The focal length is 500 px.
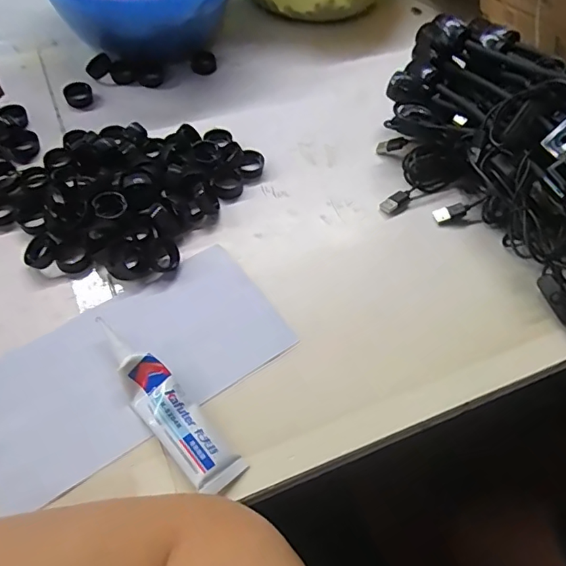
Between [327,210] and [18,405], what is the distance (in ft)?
1.003

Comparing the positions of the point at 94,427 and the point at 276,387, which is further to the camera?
the point at 276,387

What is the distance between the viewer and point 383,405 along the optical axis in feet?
1.197

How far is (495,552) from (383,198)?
519 mm

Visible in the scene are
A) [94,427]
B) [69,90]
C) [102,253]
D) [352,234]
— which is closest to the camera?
[94,427]

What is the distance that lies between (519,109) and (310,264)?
22.2cm

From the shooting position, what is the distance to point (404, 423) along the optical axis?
0.357 metres

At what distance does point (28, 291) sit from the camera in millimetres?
393

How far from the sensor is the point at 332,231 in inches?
18.22

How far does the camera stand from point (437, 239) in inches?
18.26

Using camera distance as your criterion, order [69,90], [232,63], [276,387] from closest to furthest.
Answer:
[276,387] < [69,90] < [232,63]

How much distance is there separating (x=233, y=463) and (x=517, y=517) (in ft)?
1.719

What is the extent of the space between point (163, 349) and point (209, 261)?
0.301 ft

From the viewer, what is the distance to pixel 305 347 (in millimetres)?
388

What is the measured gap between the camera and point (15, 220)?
0.424 metres

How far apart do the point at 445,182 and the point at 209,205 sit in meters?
0.229

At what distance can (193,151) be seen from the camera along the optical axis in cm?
46.8

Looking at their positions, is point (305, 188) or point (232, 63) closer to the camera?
point (305, 188)

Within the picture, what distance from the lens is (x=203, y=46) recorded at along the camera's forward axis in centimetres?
56.4

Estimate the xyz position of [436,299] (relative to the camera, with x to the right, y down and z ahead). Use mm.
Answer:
(130, 15, 430)

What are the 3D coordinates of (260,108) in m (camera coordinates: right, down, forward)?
(-0.026, -0.193, 0.561)

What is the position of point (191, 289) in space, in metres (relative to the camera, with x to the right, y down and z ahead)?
(-0.076, 0.005, 0.409)

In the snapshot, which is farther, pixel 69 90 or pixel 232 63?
pixel 232 63
